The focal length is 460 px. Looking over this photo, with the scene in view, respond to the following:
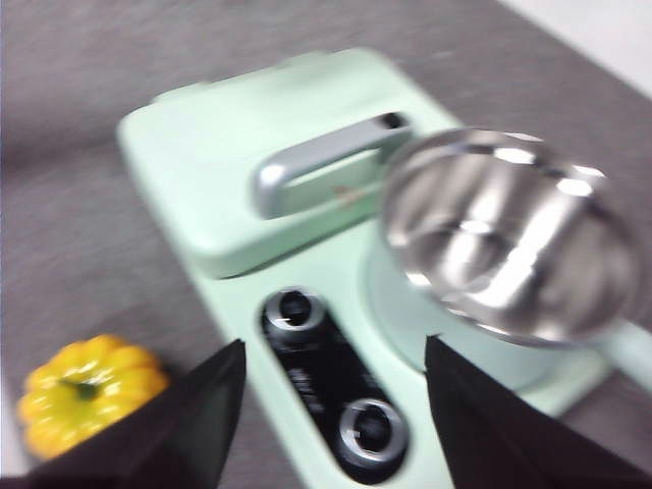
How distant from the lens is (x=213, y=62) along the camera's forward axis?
562 millimetres

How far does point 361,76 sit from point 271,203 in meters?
0.188

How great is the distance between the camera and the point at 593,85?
0.611 metres

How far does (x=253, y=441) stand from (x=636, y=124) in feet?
1.877

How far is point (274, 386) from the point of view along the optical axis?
11.26 inches

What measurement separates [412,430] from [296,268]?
0.134 m

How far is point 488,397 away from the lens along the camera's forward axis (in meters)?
0.088

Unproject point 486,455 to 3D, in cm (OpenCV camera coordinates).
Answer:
(2.8, 3.9, 8.4)

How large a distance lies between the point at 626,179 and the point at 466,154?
306 mm

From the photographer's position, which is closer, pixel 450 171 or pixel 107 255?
pixel 450 171

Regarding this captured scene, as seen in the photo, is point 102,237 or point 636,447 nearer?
point 636,447

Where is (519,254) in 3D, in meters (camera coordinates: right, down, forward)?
(0.127, 0.008, 0.317)

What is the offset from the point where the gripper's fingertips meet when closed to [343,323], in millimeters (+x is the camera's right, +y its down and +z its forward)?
(6, 26, 193)

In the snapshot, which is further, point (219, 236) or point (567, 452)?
point (219, 236)

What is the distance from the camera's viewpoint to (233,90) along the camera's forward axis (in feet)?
1.316

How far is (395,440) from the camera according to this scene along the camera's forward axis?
0.842 ft

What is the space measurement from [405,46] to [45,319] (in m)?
0.529

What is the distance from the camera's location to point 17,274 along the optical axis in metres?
0.373

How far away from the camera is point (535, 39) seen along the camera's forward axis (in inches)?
26.22

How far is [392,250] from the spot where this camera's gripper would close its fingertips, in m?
0.136

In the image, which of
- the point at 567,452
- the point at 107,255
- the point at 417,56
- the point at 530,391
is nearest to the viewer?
the point at 567,452

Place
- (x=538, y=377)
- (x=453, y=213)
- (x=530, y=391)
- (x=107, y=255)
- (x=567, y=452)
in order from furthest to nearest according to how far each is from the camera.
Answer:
1. (x=107, y=255)
2. (x=453, y=213)
3. (x=530, y=391)
4. (x=538, y=377)
5. (x=567, y=452)

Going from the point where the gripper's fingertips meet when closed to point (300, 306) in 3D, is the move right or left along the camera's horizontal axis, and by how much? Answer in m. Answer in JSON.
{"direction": "left", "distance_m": 0.023}

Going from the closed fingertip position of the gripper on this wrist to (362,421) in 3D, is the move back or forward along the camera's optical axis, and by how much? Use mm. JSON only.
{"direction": "forward", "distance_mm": 137}

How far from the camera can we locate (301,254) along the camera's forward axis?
345 millimetres

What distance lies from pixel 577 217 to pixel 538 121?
1.013 ft

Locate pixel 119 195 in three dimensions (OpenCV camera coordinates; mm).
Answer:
(-200, -45, 431)
